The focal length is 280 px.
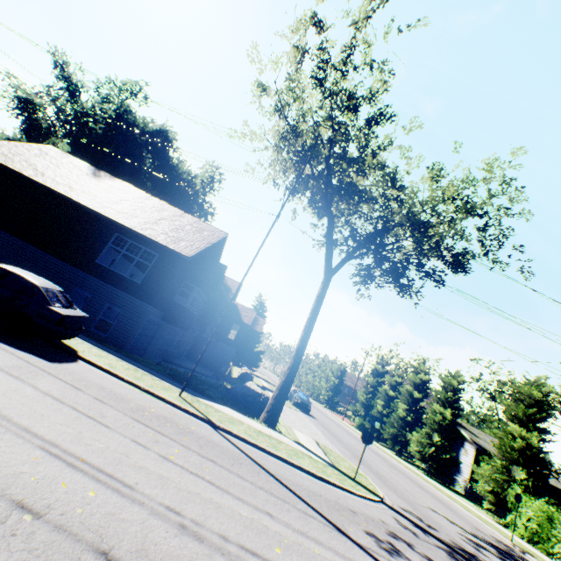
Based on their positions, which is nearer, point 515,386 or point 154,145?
point 515,386

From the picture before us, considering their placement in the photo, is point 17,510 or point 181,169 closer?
point 17,510

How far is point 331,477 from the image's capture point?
9.63 m

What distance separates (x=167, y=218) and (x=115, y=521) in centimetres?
1960

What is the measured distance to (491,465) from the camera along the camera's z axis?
21.5 meters

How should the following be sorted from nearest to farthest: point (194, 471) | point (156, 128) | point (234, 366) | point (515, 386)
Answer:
1. point (194, 471)
2. point (515, 386)
3. point (156, 128)
4. point (234, 366)

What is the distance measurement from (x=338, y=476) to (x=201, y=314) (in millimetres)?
22794

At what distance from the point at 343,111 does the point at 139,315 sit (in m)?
14.8

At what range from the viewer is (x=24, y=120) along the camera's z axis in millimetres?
37625

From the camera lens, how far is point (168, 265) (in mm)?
16781

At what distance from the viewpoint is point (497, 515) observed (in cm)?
2302

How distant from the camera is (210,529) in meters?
4.12

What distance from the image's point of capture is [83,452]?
14.5 feet

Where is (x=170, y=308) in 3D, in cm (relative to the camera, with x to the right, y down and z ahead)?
(-749, 194, 1909)

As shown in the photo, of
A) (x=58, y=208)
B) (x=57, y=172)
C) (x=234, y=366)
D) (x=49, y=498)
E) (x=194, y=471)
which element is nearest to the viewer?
(x=49, y=498)

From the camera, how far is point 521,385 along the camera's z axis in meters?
21.1

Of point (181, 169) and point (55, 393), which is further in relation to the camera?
point (181, 169)

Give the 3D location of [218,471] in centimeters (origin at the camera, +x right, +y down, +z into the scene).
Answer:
(-135, 416, 611)

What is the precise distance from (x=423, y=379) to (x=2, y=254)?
4036cm

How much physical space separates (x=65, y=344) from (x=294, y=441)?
9.73 metres

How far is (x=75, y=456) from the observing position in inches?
167

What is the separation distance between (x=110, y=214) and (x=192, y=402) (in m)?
13.1

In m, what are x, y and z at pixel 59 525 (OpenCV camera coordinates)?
(-2.37, 2.62, 3.00)
